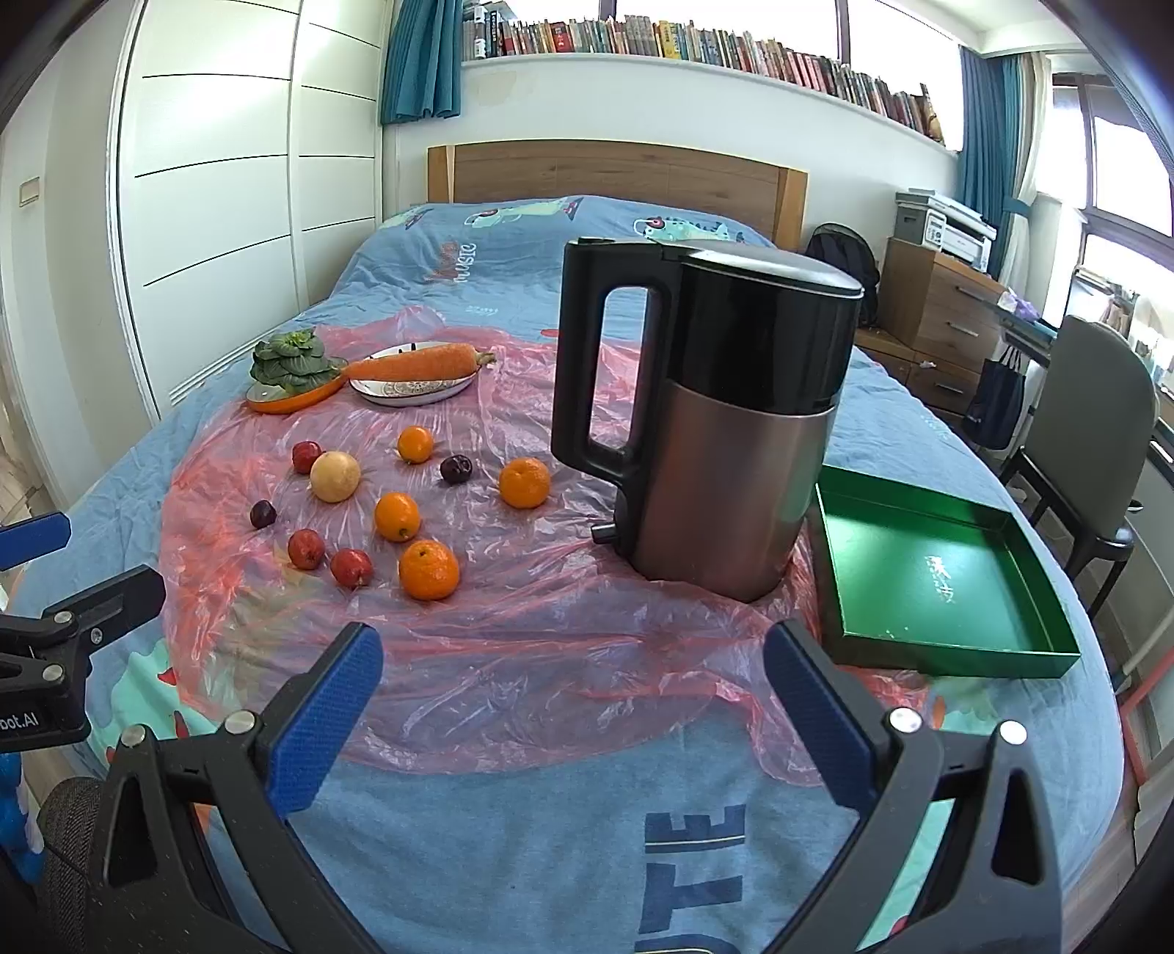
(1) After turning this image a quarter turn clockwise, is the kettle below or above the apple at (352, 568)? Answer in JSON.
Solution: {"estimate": "below"}
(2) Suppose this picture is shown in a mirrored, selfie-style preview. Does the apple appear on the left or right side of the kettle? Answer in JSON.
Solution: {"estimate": "right"}
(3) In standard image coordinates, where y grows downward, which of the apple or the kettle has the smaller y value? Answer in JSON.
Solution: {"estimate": "the kettle"}
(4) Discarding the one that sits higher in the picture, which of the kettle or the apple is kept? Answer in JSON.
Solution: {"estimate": "the apple"}
